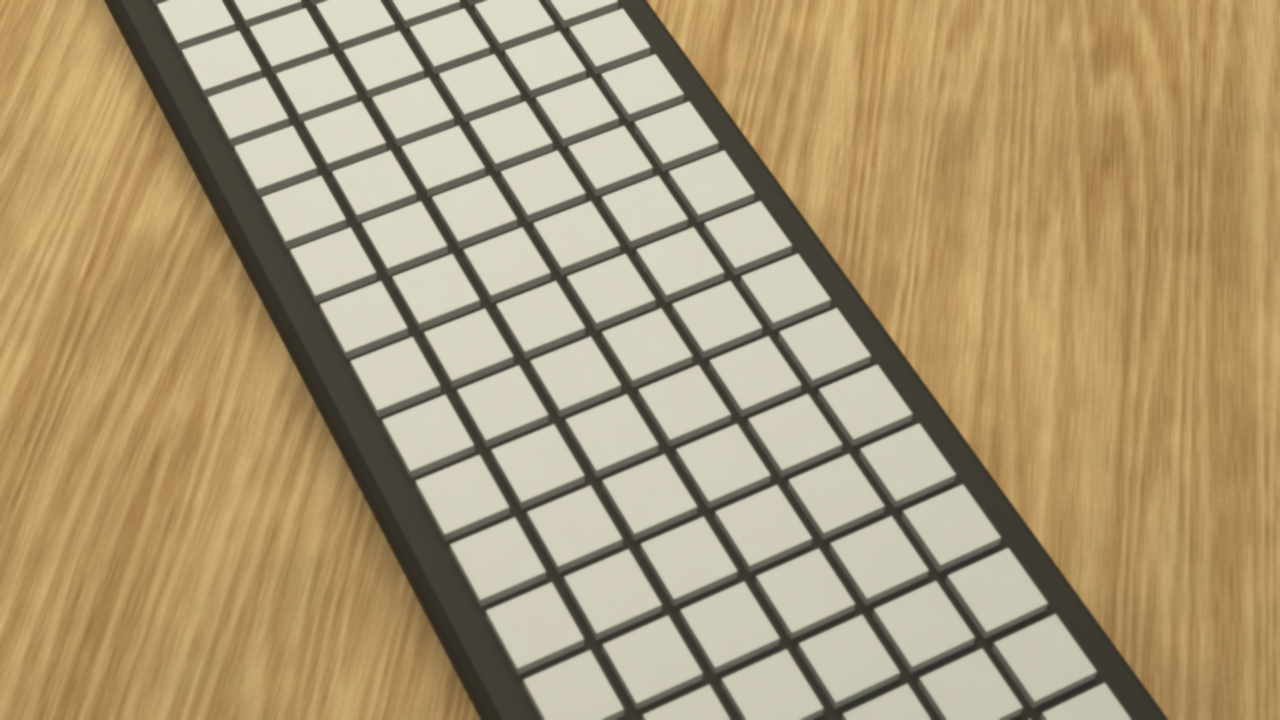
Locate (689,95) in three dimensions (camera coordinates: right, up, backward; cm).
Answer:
(1.3, 6.9, -58.2)

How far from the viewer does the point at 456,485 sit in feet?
1.656

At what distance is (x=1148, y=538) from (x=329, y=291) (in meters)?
0.204

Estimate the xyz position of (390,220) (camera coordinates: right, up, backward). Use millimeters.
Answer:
(-62, 35, -551)

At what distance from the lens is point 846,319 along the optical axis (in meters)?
0.539

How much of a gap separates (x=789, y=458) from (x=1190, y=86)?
0.179 m

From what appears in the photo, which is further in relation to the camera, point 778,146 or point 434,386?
point 778,146

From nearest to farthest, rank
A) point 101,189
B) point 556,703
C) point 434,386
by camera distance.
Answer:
point 556,703, point 434,386, point 101,189

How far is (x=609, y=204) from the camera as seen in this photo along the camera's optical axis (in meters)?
0.555

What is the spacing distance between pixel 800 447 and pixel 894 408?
0.025 m

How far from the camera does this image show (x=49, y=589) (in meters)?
0.507

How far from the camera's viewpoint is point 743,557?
0.495m

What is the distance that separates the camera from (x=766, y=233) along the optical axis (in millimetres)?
550

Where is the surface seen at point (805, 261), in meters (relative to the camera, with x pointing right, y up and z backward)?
(0.041, 0.024, -0.549)

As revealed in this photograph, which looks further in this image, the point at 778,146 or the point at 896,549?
the point at 778,146

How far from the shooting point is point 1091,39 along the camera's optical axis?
0.616m

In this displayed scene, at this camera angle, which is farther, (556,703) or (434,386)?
(434,386)

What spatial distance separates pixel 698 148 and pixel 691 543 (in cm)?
11.8

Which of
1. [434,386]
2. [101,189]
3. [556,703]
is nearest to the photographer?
[556,703]

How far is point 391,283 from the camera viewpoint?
1.783 ft

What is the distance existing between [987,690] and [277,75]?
0.808 ft

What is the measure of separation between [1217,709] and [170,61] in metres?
0.311

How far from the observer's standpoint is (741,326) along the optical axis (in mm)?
533
